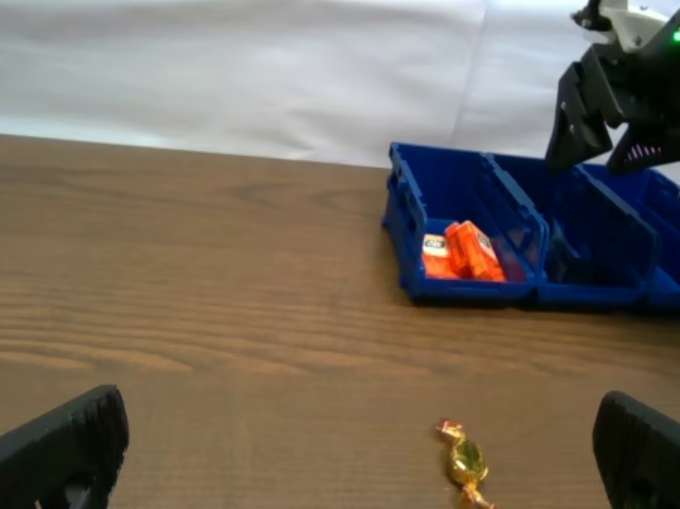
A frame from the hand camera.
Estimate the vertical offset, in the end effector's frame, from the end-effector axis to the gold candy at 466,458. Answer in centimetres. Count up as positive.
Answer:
-15.7
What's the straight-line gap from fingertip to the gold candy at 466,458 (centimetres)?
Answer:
20.7
